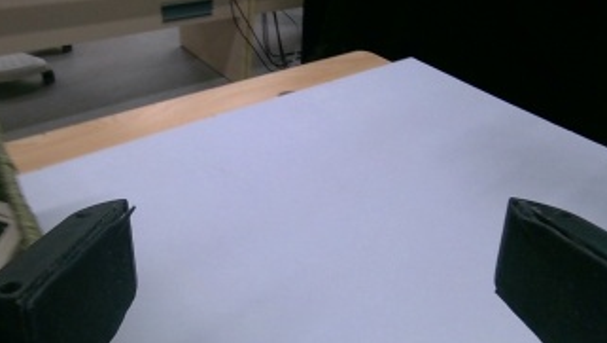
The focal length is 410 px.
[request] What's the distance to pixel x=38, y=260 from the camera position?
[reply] 0.064 metres
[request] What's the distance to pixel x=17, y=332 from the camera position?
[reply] 0.054 metres
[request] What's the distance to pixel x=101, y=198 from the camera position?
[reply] 0.364 metres
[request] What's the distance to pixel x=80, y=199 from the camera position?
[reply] 0.358 metres
